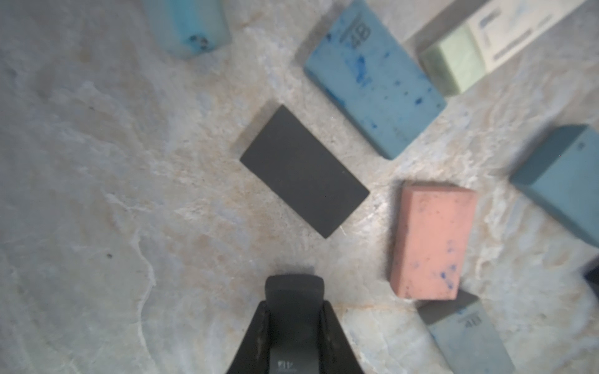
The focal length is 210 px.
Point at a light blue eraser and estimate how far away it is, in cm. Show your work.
Position in the image: (358, 64)
Opposite edges: (329, 31), (421, 131)
Size in the image = sqrt((421 - 329)^2 + (131 - 31)^2) = 136 px
Physical size ≈ 4.4 cm
Depth = focal length * physical size / size in the image = 210 * 4.4 / 136 = 6.8 cm
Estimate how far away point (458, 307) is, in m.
0.091
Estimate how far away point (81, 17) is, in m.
0.075
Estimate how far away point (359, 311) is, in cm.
10.2
